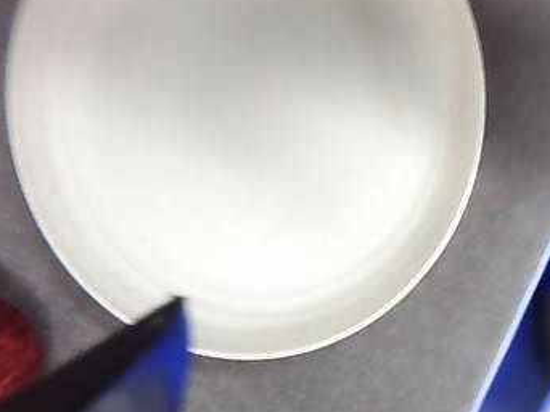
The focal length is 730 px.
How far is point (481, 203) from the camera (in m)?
0.287
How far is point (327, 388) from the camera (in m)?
0.313
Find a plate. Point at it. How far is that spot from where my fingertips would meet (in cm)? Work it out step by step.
Where the fingertips would meet: pixel (374, 345), depth ≈ 12.3 cm
Plate: pixel (248, 81), depth ≈ 30.4 cm
Ahead = object depth - fingertip depth = 30.4 - 12.3 = 18.1 cm
Right of the fingertips ≈ -5.1 cm
Down from the fingertips ≈ -6.7 cm
Total distance = sqrt(ahead^2 + right^2 + down^2) = sqrt(18.1^2 + (-5.1)^2 + (-6.7)^2) = 20.0 cm
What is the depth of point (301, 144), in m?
0.300
